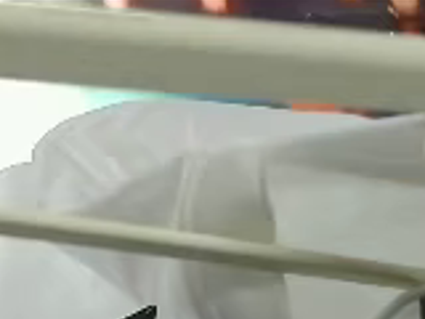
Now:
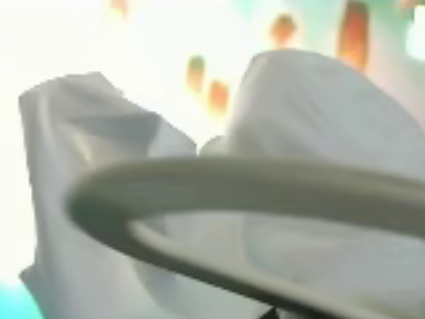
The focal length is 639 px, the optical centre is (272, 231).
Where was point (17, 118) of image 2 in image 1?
out of view
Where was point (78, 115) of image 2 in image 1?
out of view
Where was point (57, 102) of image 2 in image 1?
out of view
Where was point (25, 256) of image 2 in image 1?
out of view
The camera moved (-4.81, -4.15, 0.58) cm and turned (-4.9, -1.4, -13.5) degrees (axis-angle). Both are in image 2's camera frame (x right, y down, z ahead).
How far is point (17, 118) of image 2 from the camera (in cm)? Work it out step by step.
Same point in image 1: out of view, so can't triangulate
Estimated depth ≈ 26.7 cm
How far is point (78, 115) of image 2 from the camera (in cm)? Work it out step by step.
Same point in image 1: out of view, so can't triangulate
Estimated depth ≈ 26.3 cm
